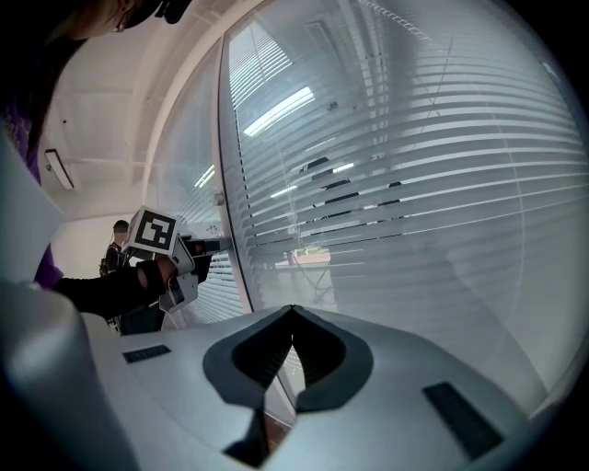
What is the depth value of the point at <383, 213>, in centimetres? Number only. 16.7
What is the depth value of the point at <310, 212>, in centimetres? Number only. 22.2
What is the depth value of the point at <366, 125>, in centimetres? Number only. 15.8
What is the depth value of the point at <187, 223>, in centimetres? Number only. 49.8
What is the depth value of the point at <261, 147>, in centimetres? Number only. 25.6
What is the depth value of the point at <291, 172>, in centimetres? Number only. 23.1
